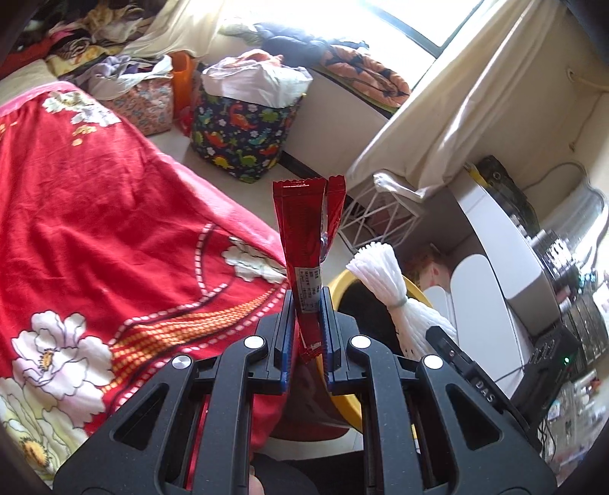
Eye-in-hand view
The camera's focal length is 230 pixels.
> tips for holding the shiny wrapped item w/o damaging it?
Squeeze lightly so the wrapper doesn't tear.
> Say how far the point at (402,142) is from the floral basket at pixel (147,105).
I'd say 1.329 meters.
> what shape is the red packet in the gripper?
It's long and narrow, like a flat stick.
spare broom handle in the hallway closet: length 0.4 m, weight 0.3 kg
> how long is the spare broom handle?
0.4 m
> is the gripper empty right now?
No, it's holding a red packet.
